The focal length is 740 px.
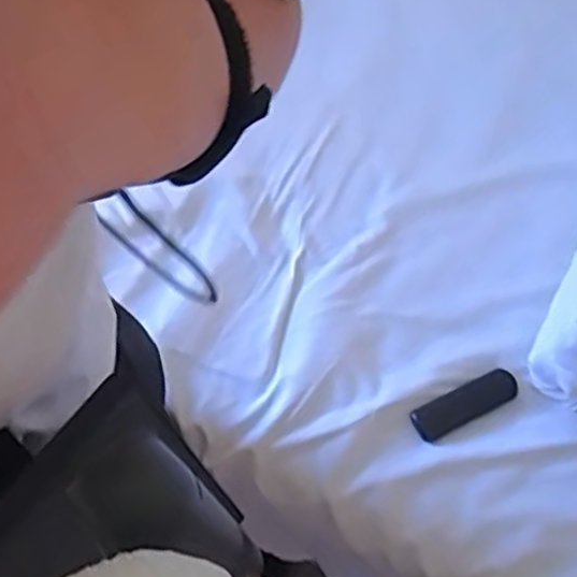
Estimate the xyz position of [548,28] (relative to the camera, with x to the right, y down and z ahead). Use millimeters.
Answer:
(428, -427, 1178)

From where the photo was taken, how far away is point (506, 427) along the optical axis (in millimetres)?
906

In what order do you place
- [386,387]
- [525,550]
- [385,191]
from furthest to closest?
[385,191]
[386,387]
[525,550]

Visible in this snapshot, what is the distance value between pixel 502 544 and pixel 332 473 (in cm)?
21.4

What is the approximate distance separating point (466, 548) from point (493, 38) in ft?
2.68

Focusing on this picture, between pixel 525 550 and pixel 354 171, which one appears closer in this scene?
pixel 525 550

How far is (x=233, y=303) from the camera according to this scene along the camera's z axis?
3.370ft

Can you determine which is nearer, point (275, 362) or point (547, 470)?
point (547, 470)

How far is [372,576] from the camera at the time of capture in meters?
0.92

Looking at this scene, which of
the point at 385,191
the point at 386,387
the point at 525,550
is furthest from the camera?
the point at 385,191

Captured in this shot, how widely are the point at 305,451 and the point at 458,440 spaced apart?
190 mm

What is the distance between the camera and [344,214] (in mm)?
1053

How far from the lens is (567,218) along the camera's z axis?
102.0 cm

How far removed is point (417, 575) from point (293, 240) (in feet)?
1.55

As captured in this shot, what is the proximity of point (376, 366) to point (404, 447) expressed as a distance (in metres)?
0.11

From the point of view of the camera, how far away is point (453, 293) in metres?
1.04

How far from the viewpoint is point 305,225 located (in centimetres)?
105.9

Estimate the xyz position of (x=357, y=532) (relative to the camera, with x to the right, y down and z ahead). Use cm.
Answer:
(8.3, 29.2, 88.2)

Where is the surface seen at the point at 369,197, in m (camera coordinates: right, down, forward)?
(0.118, -0.132, 1.058)

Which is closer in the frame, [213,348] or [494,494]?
[494,494]

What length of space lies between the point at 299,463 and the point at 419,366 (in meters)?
0.21

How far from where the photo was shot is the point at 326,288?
3.285ft

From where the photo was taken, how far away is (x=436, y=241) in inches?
42.88
